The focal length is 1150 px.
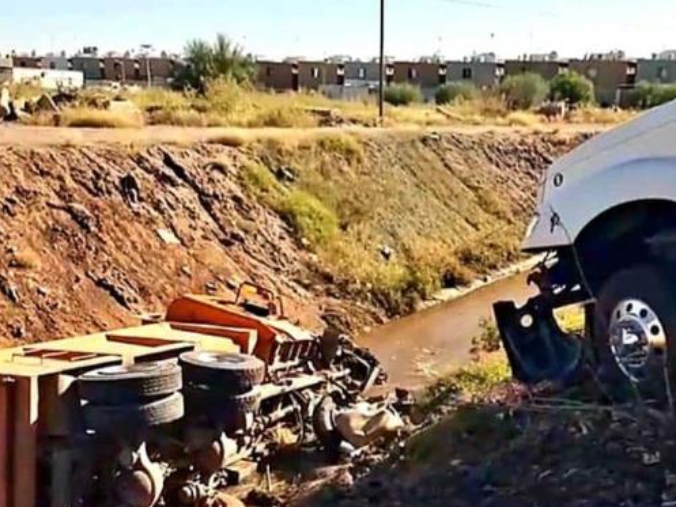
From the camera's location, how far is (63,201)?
1814 cm

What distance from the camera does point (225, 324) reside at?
11.4 m

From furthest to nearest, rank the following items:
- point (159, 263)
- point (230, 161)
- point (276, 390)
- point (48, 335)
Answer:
point (230, 161)
point (159, 263)
point (48, 335)
point (276, 390)

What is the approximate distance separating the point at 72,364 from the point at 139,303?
871 cm

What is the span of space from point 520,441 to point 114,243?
12.3 metres

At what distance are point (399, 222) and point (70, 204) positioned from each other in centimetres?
912

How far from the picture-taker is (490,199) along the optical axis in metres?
29.9

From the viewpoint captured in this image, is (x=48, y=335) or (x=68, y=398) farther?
(x=48, y=335)

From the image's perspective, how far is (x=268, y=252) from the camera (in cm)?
2104

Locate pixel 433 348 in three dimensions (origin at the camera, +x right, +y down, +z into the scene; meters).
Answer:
(1.47, 1.47, 17.67)

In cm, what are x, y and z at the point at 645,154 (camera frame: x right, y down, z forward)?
(216, -70, 808)

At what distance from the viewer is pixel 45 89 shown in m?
44.2

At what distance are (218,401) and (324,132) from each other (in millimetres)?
19657

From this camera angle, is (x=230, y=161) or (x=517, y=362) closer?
(x=517, y=362)

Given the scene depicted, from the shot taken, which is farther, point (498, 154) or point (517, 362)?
point (498, 154)

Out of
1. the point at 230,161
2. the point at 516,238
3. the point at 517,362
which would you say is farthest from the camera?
the point at 516,238

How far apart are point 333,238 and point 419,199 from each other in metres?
4.87

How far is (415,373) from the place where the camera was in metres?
15.9

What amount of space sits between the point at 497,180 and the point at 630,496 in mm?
26069

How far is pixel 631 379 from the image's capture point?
7.60m

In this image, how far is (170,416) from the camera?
855cm

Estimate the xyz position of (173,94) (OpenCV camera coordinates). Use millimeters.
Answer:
(-5818, -5627, 40852)

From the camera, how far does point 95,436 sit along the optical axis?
8.40 metres
